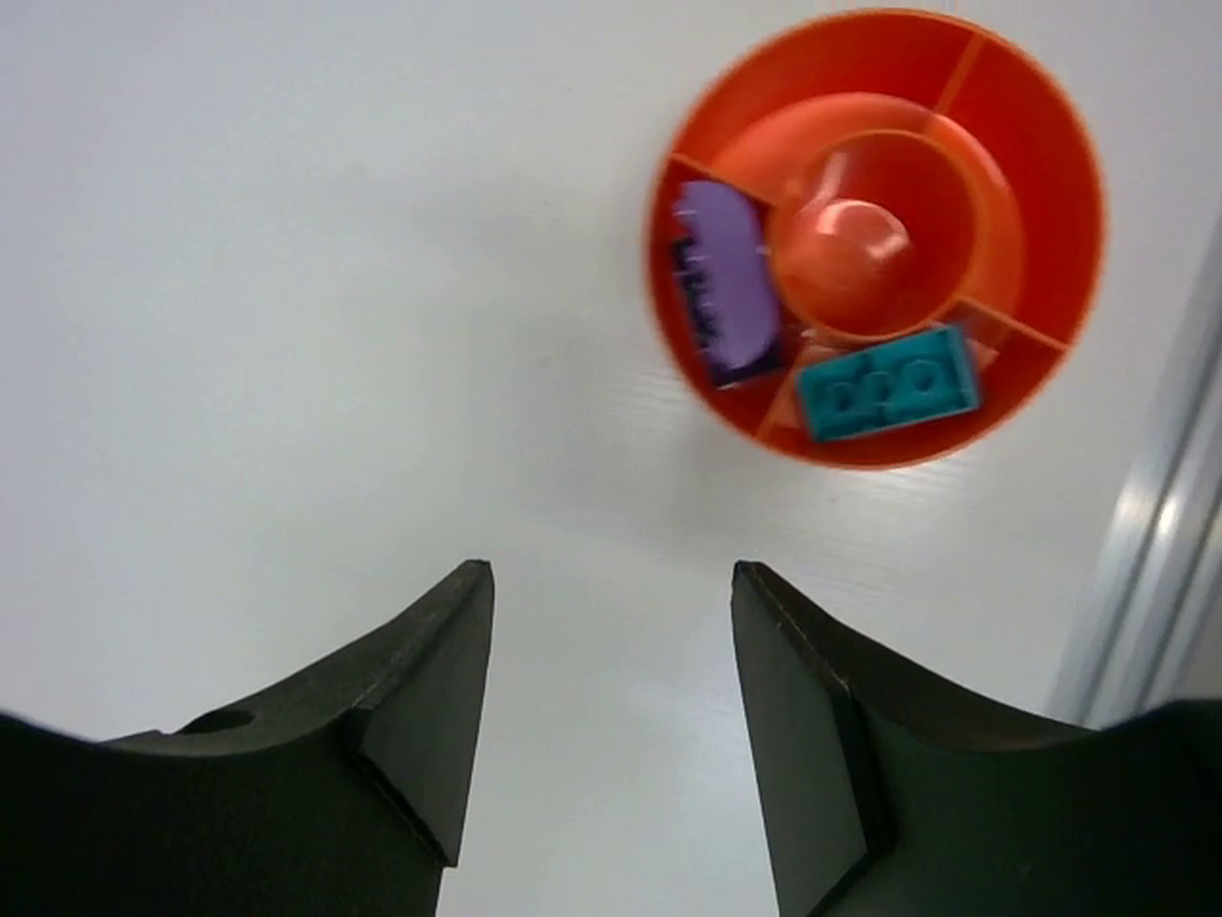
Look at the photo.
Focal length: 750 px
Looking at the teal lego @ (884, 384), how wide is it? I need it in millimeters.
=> My estimate is 32 millimeters.
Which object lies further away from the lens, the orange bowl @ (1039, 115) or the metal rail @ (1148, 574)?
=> It's the metal rail.
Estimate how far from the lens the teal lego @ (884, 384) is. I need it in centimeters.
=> I'd say 28.2 centimeters.
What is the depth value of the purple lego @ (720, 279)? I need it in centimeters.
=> Estimated at 24.7 centimeters.
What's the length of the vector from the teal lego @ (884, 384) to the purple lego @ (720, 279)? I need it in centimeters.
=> Around 8.1 centimeters, point to point.
